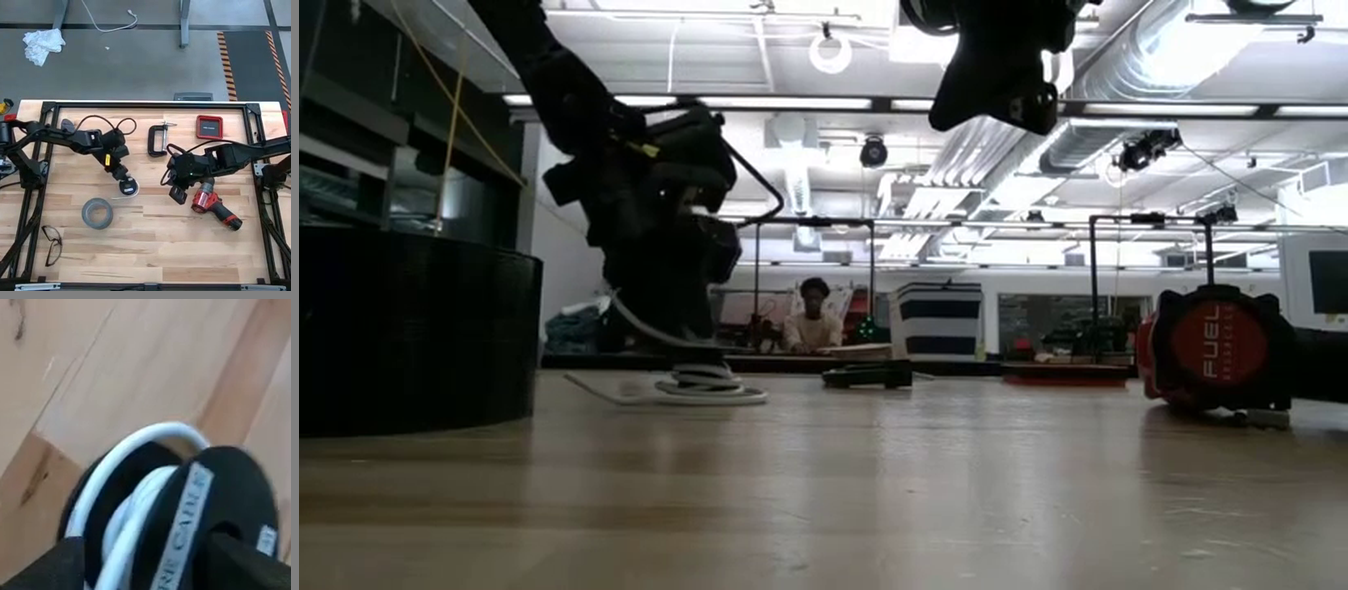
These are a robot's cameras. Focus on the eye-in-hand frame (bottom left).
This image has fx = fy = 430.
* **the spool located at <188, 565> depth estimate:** 11 centimeters
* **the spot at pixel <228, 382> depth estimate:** 18 centimeters
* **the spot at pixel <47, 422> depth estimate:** 12 centimeters
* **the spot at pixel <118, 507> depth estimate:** 13 centimeters
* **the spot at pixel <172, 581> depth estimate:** 11 centimeters
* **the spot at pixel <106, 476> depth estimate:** 13 centimeters
